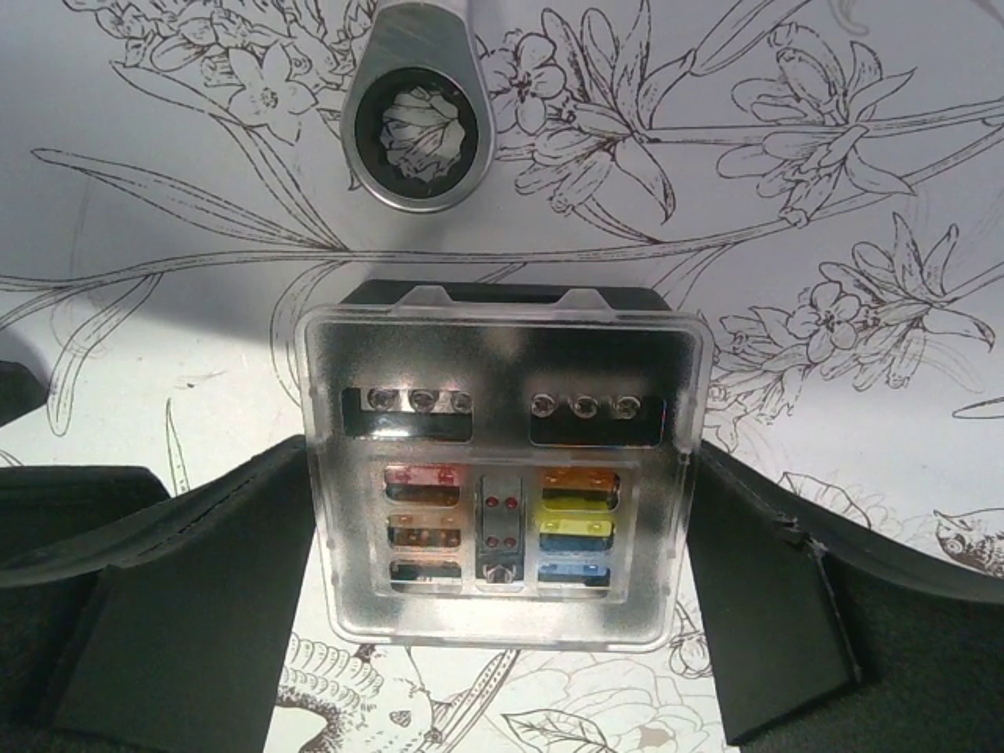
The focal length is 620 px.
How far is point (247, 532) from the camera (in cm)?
10.2
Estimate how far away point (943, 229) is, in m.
0.16
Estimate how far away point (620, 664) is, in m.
0.21
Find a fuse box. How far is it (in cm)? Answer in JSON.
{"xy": [499, 472], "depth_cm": 13.5}
